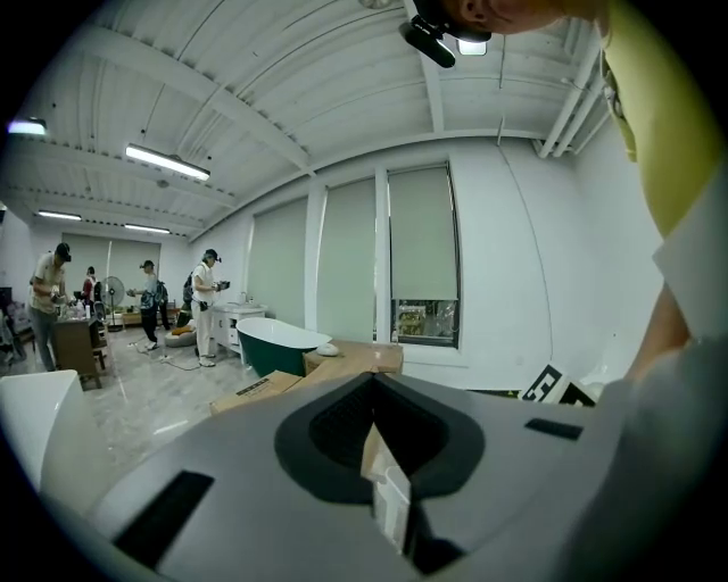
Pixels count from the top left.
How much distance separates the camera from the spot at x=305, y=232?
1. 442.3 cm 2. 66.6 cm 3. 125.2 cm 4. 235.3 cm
4
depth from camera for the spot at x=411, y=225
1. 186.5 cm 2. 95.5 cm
1
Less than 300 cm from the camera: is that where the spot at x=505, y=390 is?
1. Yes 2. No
1
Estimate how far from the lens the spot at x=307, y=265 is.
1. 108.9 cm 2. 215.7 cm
2
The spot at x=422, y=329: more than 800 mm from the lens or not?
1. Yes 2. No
1
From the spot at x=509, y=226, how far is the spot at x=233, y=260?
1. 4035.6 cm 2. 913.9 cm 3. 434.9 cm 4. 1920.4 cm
3
